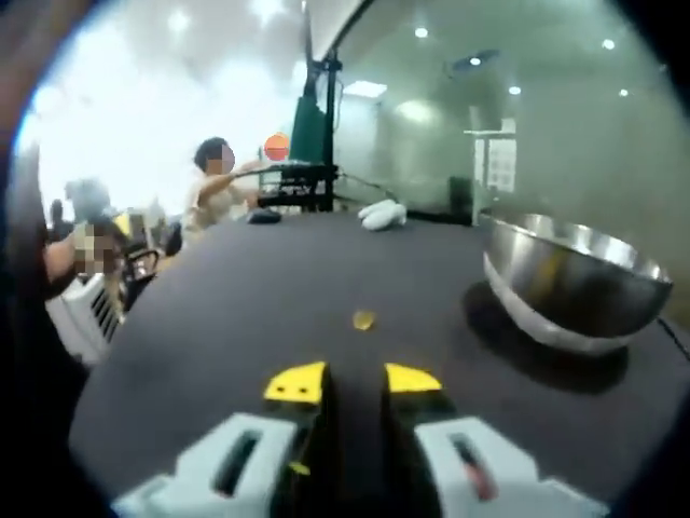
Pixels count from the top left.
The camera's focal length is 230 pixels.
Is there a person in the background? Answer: Yes, there is.
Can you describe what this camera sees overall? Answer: A gripper with yellow tips points across a dark tabletop toward a small yellowish object. A shiny metal bowl sits on the right, and a white object lies near the far edge. Behind the table are people, some equipment and a bright room with ceiling lights.
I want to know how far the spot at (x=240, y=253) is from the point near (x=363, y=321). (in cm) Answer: 25.7 cm
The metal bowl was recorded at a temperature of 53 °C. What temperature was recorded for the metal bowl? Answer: 53 °C
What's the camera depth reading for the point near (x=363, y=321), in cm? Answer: 17.8 cm
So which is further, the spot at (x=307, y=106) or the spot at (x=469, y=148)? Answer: The spot at (x=307, y=106)
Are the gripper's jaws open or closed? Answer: The gripper's jaws are open, with a gap between the two tips.
